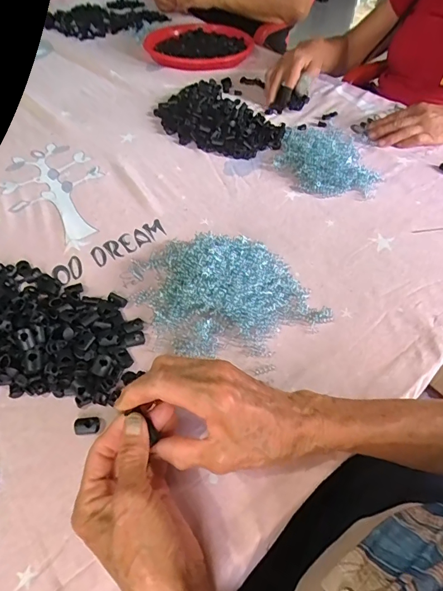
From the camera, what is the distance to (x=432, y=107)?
2.292ft

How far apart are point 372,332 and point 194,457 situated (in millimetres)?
242

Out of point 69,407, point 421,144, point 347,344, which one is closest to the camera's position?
point 69,407

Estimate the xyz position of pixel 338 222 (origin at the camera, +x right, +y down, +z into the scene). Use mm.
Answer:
(161, -100, 546)

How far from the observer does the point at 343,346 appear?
41.4cm

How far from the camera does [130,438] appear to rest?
0.927 feet

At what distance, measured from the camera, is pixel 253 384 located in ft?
0.98

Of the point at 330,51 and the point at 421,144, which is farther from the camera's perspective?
the point at 330,51

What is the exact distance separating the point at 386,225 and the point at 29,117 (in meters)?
0.65

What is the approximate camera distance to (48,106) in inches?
29.57

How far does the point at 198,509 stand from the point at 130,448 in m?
0.08

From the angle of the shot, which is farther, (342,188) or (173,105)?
(173,105)

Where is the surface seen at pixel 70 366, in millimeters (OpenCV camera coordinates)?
(-140, 66, 369)

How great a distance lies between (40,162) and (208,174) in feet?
0.88

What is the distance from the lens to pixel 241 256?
442mm

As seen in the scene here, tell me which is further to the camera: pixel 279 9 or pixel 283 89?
pixel 279 9

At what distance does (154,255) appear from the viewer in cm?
49.5

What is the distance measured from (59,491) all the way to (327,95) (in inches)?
32.49

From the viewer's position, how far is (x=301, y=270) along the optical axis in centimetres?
48.5

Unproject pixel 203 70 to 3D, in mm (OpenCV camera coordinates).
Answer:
(-37, -475, 837)

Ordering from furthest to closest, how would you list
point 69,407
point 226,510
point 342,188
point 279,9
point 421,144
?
point 279,9, point 421,144, point 342,188, point 69,407, point 226,510

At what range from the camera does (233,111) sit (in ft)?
2.18

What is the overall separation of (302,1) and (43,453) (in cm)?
118.4
